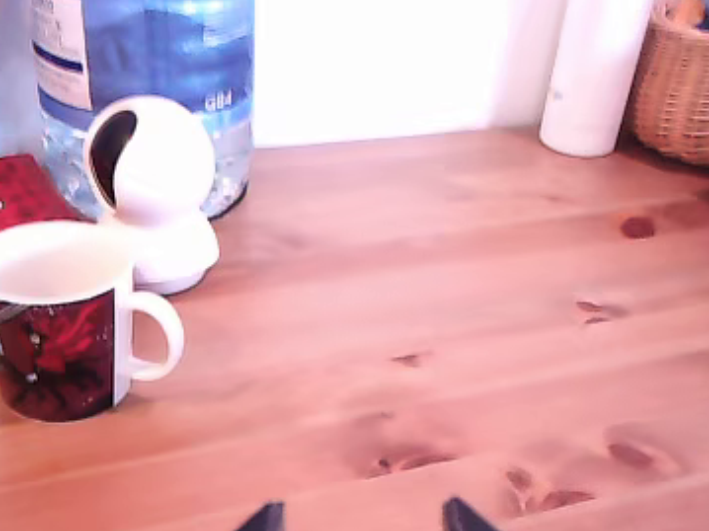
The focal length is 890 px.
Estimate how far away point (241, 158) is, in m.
0.641
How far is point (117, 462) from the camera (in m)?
0.434
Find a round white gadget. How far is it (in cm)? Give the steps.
Pixel: (149, 147)
Edge pixels: (125, 100), (198, 281)
Apparent size = sqrt((198 - 125)^2 + (281 - 100)^2) = 195 px
True size: about 11.5 cm
Depth = focal length * true size / apparent size = 890 * 11.5 / 195 = 52.5 cm
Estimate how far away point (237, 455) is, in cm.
44.3
